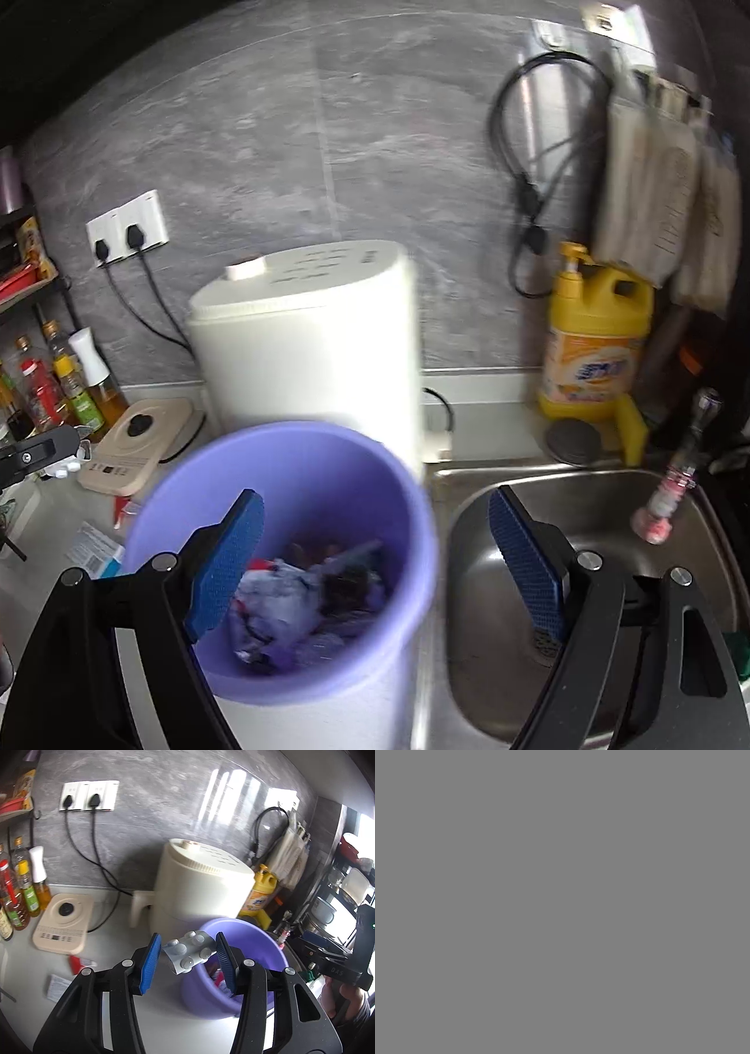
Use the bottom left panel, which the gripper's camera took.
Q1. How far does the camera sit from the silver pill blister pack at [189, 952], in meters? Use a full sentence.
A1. The depth of the silver pill blister pack at [189, 952] is 0.114 m.

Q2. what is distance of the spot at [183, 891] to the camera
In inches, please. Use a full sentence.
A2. The estimated depth of the spot at [183, 891] from the camera is 10.0 in.

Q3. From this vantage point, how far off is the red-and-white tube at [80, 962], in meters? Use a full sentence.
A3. The distance from the camera to the red-and-white tube at [80, 962] is 0.235 m.

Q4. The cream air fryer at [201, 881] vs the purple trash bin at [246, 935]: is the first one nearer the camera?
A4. Yes.

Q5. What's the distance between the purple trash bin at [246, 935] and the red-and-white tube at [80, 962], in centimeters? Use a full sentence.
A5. The purple trash bin at [246, 935] and the red-and-white tube at [80, 962] sit about 37.6 cm from each other.

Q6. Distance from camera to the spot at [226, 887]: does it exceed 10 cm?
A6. Yes.

